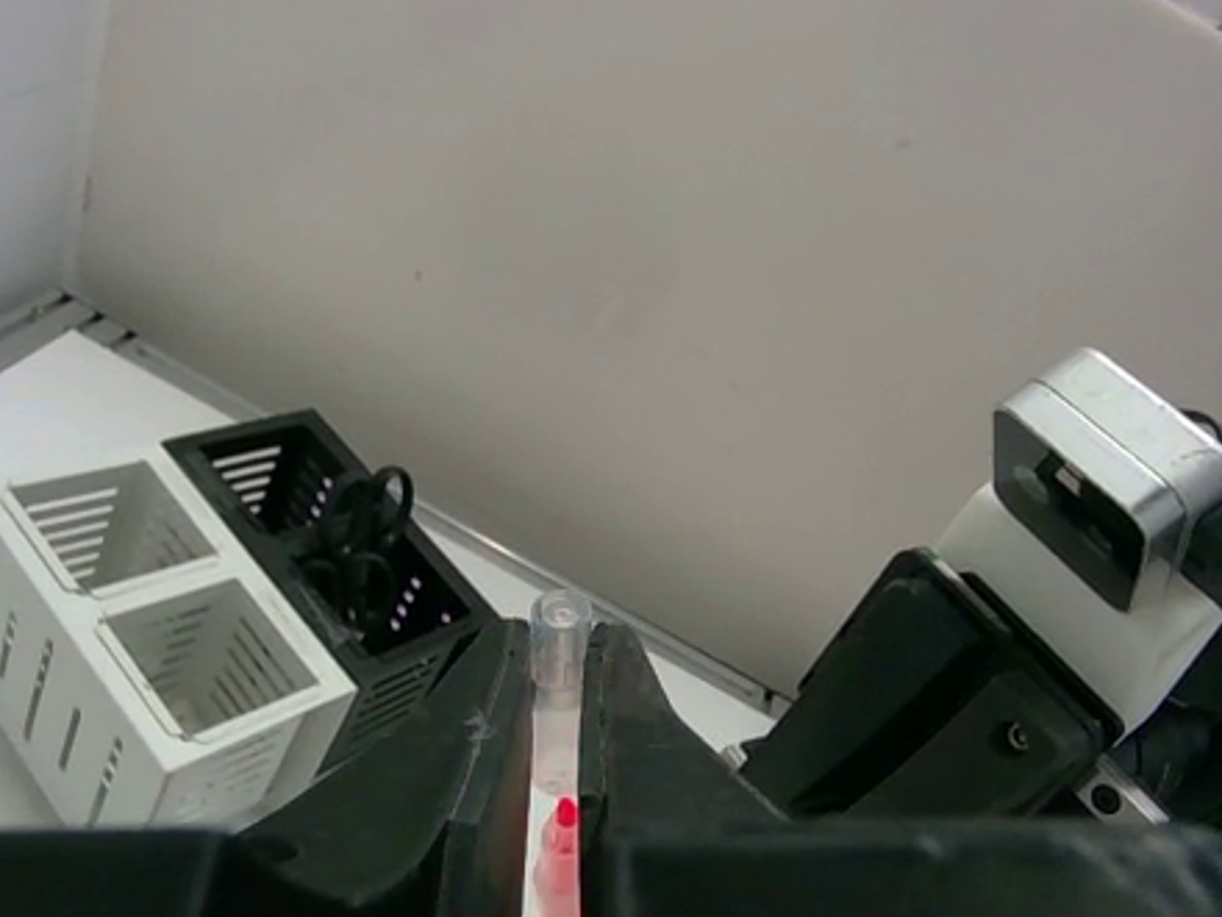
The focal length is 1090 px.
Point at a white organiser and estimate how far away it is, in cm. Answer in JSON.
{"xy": [131, 676], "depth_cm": 48.1}
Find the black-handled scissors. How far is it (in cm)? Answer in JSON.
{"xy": [365, 512], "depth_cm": 60.7}
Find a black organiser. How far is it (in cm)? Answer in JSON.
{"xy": [268, 471], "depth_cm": 67.0}
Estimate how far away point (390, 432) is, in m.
0.902
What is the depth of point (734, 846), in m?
0.034
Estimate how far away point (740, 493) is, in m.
0.859
